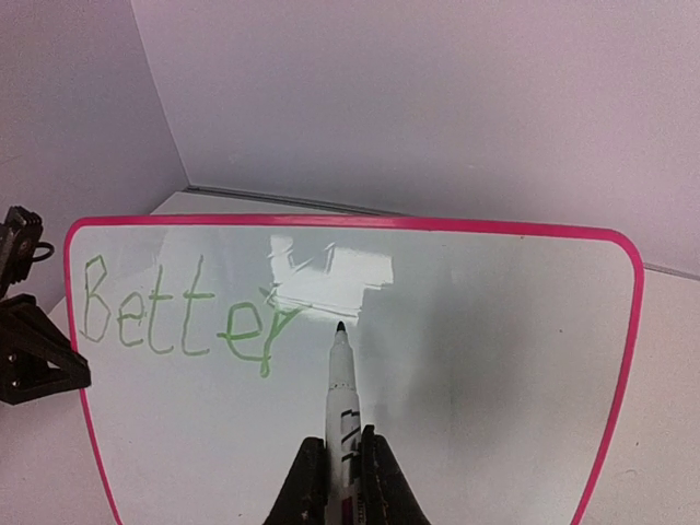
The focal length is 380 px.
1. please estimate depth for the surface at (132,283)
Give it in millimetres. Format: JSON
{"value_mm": 215}
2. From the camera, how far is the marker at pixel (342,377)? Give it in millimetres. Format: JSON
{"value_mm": 114}
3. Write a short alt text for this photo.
A robot gripper's view of a pink-edged whiteboard with green handwriting on it.
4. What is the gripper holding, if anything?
The gripper is holding a white marker with a dark tip.
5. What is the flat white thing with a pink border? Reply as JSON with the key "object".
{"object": "whiteboard"}
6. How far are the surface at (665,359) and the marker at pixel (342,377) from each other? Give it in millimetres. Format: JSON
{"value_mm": 450}
